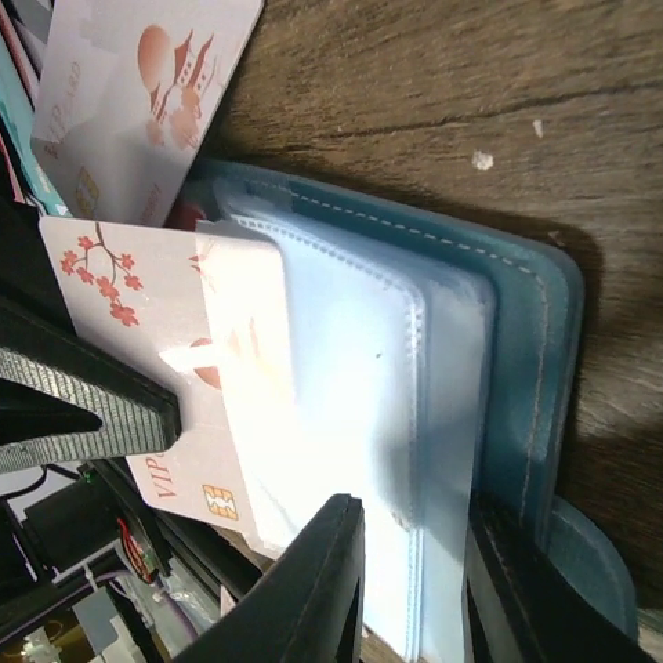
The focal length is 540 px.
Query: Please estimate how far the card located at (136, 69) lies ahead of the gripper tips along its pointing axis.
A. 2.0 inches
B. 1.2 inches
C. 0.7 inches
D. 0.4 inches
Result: A
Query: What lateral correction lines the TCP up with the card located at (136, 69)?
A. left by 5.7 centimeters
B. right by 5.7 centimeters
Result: A
